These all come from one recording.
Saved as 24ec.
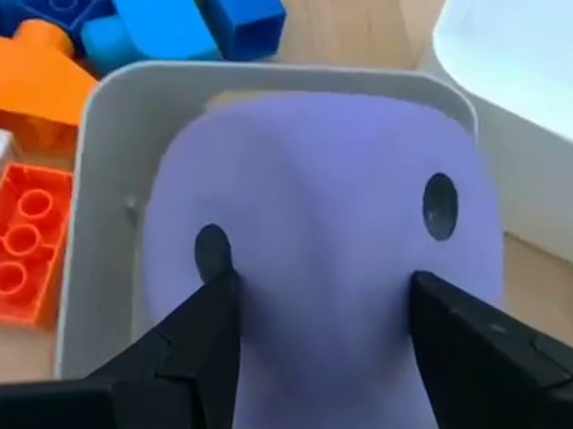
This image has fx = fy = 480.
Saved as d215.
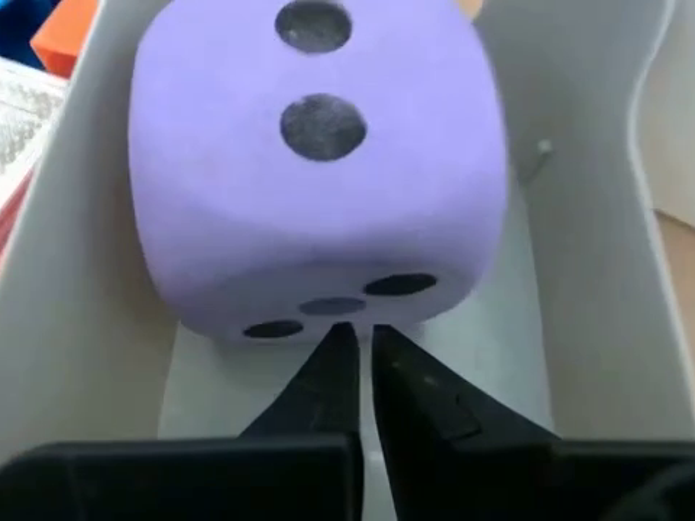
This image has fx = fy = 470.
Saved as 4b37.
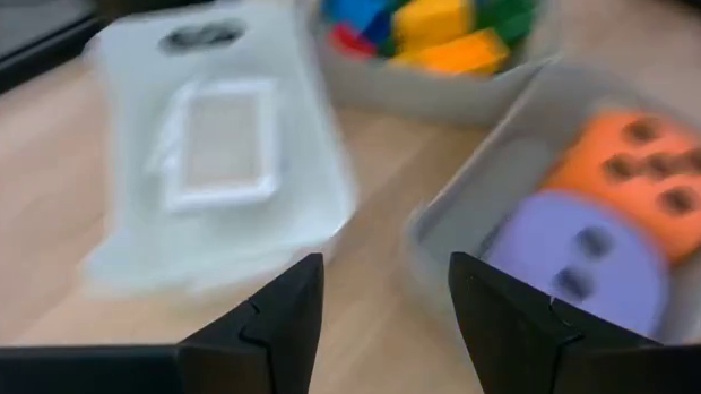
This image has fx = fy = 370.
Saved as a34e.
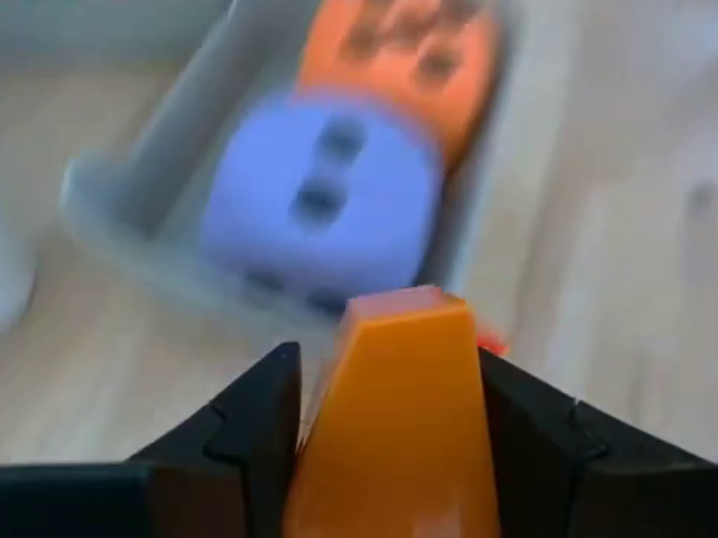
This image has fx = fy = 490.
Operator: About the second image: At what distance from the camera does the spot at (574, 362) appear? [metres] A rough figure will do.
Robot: 0.14
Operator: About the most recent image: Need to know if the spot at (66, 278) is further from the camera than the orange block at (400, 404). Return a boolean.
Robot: True
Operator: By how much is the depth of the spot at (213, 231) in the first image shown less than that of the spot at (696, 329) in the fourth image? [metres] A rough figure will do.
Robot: 0.17
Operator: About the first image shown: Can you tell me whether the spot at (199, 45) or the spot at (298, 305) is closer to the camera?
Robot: spot at (298, 305)
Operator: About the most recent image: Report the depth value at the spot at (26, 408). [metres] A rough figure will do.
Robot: 0.19
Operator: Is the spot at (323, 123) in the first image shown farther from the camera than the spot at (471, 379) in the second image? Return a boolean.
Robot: False
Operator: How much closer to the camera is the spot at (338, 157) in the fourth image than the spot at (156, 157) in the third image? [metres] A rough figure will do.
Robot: 0.06
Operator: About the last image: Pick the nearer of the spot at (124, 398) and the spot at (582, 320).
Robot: spot at (124, 398)
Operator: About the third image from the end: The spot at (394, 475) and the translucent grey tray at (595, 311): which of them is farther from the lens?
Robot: translucent grey tray at (595, 311)
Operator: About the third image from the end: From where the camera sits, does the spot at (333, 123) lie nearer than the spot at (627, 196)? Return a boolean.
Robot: True
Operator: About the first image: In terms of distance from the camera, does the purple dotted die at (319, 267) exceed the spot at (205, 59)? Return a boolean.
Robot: False
